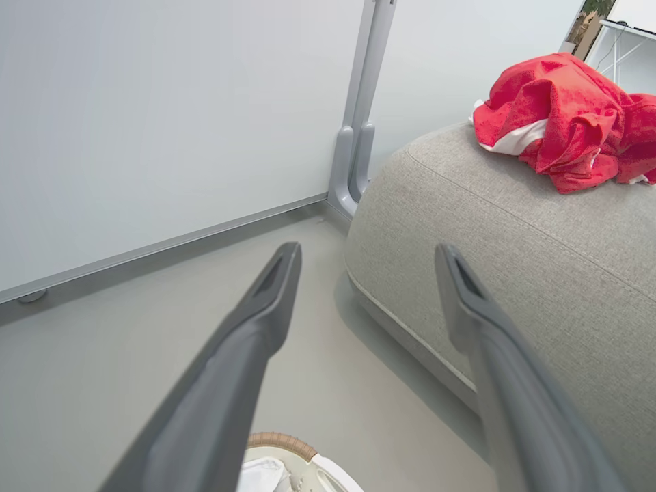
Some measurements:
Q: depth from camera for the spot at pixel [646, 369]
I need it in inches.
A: 10.5 inches.
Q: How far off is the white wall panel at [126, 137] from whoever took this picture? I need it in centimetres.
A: 44.5 centimetres.
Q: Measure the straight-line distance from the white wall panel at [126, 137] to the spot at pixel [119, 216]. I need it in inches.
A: 4.8 inches.
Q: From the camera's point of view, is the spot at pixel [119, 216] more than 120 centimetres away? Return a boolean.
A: False
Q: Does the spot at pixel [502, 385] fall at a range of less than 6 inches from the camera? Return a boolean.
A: True
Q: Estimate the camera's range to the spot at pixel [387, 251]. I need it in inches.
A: 17.3 inches.
